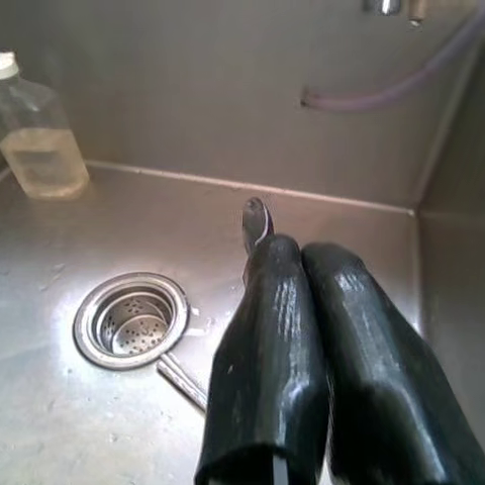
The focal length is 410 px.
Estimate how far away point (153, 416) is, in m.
0.308
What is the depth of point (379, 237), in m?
0.453
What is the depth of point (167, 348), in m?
0.351
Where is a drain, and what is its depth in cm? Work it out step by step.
Position in the image: (130, 318)
Edge pixels: (76, 342), (185, 298)
Apparent span = sqrt((185 - 76)**2 + (342 - 298)**2) = 118 px
Actual span ~ 10.3 cm
Depth = focal length * actual span / apparent span = 410 * 10.3 / 118 = 35.8 cm
